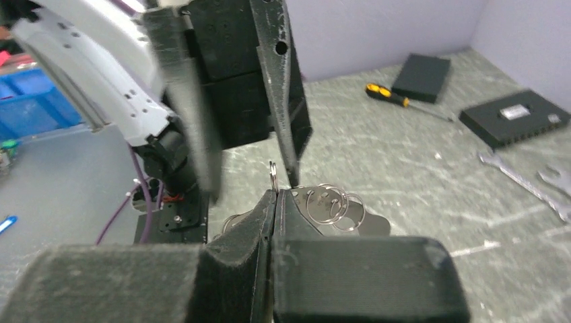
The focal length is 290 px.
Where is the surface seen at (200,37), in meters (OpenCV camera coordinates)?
(-0.057, -0.077, 0.183)

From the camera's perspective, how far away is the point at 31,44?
35.2 centimetres

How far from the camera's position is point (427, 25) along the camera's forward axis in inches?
28.59

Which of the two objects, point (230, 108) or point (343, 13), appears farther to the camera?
point (343, 13)

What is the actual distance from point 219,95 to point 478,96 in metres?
0.643

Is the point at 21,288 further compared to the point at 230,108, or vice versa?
the point at 230,108

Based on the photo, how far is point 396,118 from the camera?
0.624 meters

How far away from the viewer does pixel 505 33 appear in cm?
66.7

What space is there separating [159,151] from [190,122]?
324 mm

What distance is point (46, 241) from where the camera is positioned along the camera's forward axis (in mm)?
520

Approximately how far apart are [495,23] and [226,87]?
0.774 metres

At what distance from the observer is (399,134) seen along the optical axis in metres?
0.589

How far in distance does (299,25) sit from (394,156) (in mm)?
368

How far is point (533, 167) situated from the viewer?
49.4cm

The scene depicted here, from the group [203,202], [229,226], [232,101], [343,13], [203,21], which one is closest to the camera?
[203,21]

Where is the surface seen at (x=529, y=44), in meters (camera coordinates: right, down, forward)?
(0.507, -0.245, 0.613)

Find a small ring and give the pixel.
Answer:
(271,175)

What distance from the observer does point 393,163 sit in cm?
54.2
